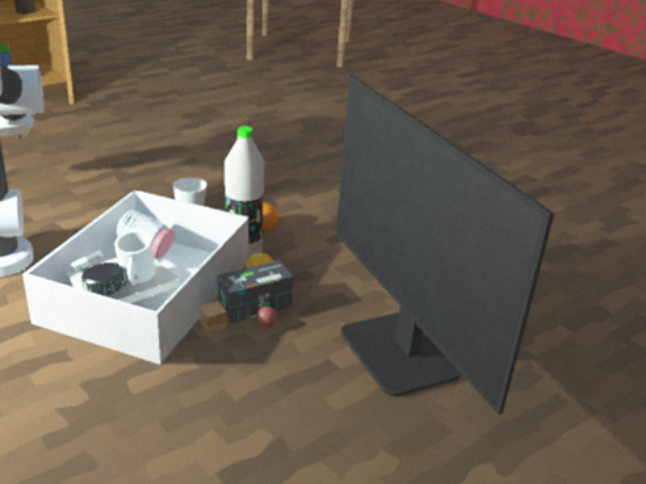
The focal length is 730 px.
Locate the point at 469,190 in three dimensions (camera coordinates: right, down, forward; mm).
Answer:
(227, -80, 1148)

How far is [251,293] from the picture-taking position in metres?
1.495

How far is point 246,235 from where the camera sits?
1.664 metres

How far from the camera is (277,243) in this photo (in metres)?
1.793

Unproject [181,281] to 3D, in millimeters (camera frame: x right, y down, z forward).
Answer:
(-316, 88, 1621)

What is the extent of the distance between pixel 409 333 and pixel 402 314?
0.040 m

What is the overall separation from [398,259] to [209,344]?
410 mm

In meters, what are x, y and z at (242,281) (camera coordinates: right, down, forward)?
(-0.167, 0.081, 1.502)

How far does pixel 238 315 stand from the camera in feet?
4.945

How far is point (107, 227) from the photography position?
5.389 feet

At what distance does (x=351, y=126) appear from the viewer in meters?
1.474

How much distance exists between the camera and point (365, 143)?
4.695ft

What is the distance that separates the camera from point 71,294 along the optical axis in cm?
138.0

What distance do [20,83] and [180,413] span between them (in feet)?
2.703

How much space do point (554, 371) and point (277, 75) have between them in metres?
1.814

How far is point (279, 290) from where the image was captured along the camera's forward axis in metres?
1.530

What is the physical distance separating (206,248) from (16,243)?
0.431 meters
